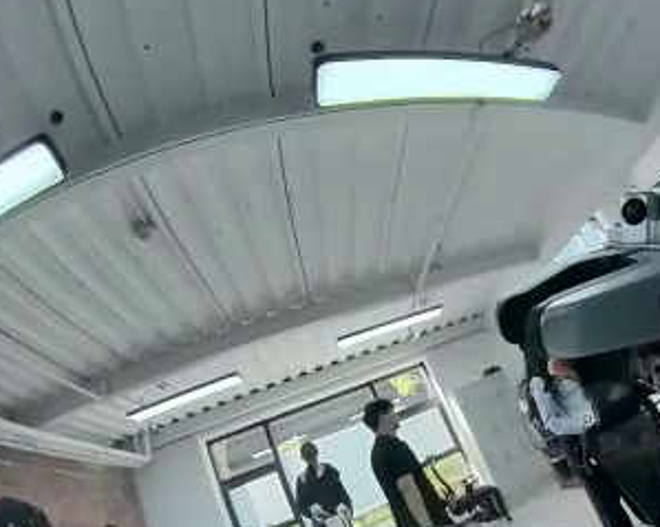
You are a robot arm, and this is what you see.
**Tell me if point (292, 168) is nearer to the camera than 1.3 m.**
nope

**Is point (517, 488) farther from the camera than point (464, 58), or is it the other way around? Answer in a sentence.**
The more distant is point (517, 488).

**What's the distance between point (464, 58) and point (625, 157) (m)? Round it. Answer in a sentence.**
It's about 2.8 m.

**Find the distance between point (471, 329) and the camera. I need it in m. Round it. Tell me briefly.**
4.9 m, roughly.

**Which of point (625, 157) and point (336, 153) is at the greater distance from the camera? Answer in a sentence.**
I think point (625, 157).

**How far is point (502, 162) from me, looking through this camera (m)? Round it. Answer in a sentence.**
It's roughly 2.7 m from the lens.

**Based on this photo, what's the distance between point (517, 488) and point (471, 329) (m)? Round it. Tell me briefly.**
approx 2.6 m

